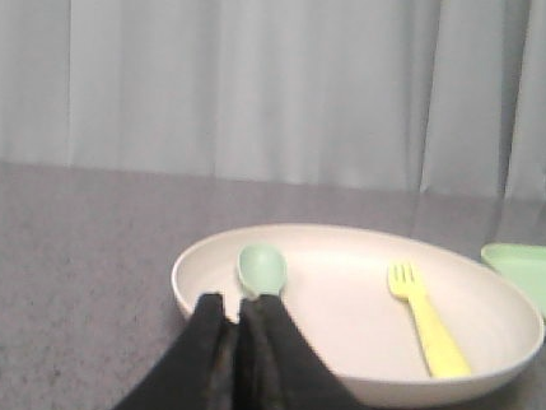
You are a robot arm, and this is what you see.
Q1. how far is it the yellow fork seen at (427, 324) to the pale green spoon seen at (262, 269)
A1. approx. 0.117m

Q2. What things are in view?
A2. A pale bowl or plate holding two utensils, a green item at the right edge, a speckled grey surface, a light curtain and the dark gripper.

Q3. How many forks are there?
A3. There is one fork.

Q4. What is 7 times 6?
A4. 7 times 6 is 42.

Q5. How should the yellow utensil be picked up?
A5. Grip it gently across its handle and lift it straight up, clear of the dish's rim.

